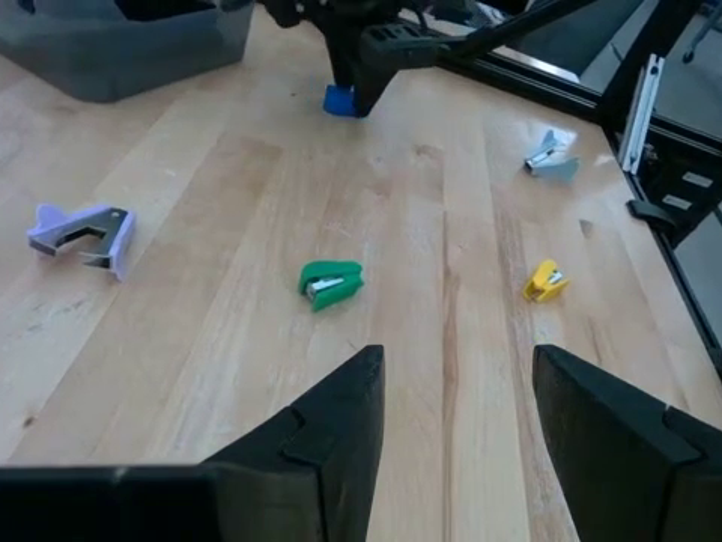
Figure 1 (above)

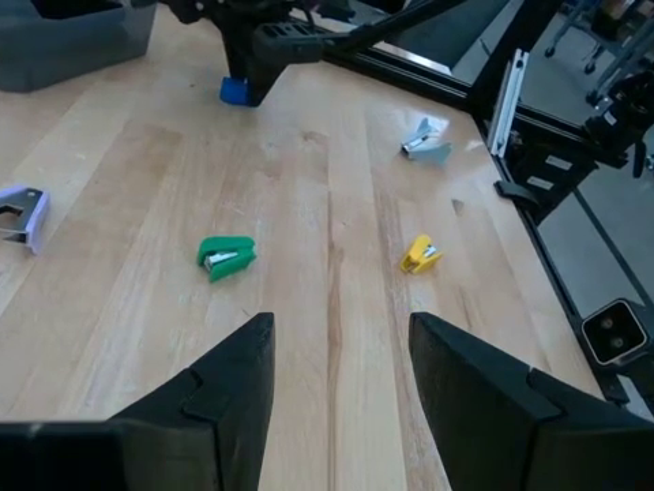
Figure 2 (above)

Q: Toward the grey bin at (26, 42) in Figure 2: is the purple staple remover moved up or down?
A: up
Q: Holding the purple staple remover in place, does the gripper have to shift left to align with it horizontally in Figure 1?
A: yes
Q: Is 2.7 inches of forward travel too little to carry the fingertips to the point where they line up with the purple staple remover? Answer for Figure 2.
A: yes
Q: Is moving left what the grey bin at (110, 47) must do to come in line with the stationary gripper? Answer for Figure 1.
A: no
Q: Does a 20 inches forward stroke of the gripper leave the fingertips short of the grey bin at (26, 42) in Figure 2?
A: no
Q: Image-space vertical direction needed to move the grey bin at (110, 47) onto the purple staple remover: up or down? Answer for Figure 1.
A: down
